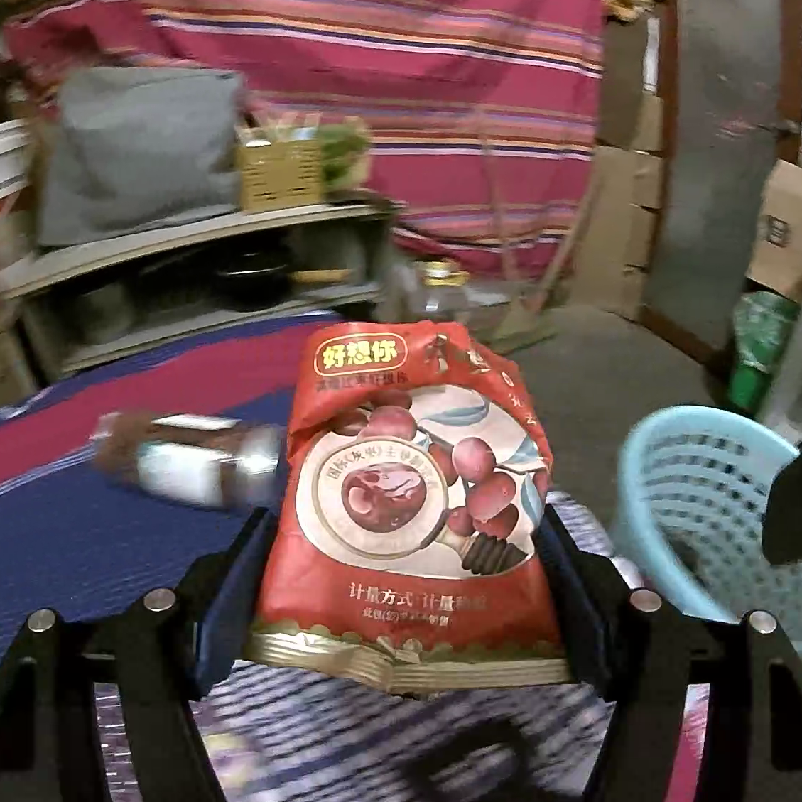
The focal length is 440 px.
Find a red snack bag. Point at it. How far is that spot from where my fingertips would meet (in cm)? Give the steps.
Where the fingertips would meet: pixel (400, 518), depth ≈ 13.1 cm
Red snack bag: pixel (402, 577), depth ≈ 9.4 cm
Ahead = object depth − fingertip depth = 9.4 − 13.1 = -3.7 cm
Right of the fingertips ≈ 0.0 cm
Down from the fingertips ≈ 0.4 cm
Straight-line distance = √(ahead² + right² + down²) = √((-3.7)² + 0.0² + 0.4²) = 3.7 cm
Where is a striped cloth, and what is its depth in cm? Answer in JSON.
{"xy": [457, 55], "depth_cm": 98.1}
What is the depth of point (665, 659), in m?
0.054
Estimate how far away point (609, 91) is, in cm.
121.0
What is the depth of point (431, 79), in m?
1.012
